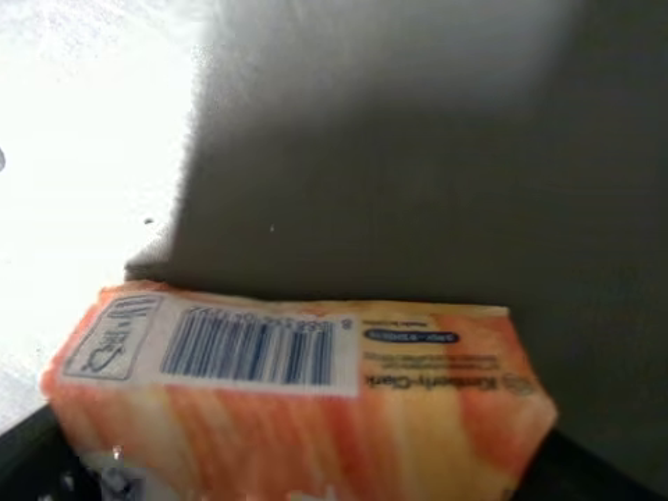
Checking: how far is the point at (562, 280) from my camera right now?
Approximately 3.0 inches.

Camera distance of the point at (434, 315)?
Approximately 2.9 inches.

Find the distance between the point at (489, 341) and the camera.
Approximately 2.7 inches.

